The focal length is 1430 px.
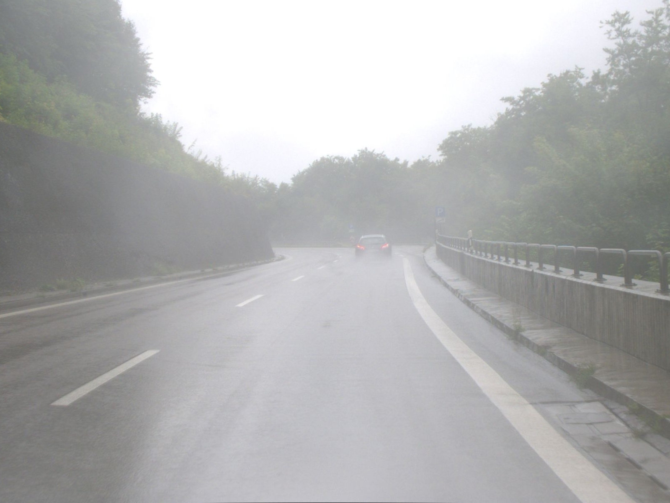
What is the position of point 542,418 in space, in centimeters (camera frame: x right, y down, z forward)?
(169, 135, 1175)

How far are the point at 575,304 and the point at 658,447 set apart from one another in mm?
10063

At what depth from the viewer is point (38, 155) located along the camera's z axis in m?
39.7

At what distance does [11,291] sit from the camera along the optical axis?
1271 inches

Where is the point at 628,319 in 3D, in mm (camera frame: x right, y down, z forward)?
(3301, 759, 16171)

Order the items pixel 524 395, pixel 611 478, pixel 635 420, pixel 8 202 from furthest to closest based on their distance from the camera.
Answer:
pixel 8 202
pixel 524 395
pixel 635 420
pixel 611 478

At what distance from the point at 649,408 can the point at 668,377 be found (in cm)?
240

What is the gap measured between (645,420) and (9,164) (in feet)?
90.6

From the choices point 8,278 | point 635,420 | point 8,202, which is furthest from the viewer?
point 8,202

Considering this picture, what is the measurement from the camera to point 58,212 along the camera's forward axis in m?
39.6

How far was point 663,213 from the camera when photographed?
1883 inches

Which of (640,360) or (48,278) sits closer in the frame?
(640,360)

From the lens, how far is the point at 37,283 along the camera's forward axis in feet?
114

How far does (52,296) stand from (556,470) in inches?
1004

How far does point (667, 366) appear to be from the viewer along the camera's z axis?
13.9m

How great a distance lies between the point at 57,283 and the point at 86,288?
3.40 ft

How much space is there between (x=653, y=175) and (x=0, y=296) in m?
25.2

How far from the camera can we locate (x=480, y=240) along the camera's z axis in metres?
40.5

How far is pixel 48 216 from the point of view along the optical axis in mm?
38104

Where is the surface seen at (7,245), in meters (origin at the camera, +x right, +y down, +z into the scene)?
(-7.65, -0.15, 33.49)

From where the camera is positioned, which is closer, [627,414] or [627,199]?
[627,414]

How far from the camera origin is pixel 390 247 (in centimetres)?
6874

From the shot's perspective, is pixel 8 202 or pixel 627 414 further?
pixel 8 202
